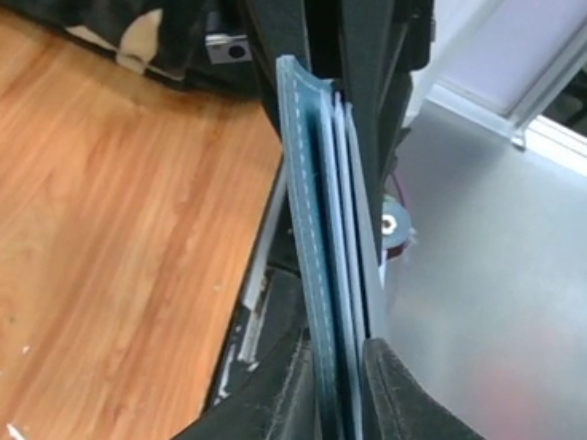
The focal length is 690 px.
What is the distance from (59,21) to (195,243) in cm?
26.3

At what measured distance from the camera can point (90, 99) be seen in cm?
68.2

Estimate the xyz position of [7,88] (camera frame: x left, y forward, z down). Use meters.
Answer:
(0.260, 0.653, -0.119)

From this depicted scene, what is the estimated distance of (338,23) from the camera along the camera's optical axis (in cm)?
18.8

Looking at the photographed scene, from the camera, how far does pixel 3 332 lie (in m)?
0.514

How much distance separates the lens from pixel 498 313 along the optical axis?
716mm

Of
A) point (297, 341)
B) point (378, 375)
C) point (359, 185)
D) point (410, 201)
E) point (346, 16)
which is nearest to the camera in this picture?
point (378, 375)

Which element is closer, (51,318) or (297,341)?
(297,341)

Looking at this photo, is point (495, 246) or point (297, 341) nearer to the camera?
point (297, 341)

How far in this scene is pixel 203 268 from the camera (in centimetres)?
61.3

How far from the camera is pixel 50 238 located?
575 millimetres

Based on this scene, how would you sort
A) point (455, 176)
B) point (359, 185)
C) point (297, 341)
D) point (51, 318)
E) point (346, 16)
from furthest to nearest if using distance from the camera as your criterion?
1. point (455, 176)
2. point (51, 318)
3. point (346, 16)
4. point (359, 185)
5. point (297, 341)

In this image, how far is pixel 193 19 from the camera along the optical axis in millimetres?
644

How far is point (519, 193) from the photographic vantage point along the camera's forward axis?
858 mm

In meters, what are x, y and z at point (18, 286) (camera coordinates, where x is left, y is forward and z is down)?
(0.210, 0.540, 0.052)

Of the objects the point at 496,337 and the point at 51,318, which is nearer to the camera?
the point at 51,318

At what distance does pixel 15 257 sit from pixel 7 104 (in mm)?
164

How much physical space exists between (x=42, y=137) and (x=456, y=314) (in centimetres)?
43.0

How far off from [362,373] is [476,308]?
2.004 ft

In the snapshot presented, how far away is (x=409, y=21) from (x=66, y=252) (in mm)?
427

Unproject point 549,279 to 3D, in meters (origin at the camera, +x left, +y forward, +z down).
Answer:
(-0.298, 0.779, 0.070)

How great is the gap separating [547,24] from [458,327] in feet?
1.336

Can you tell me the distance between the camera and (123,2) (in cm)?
64.6
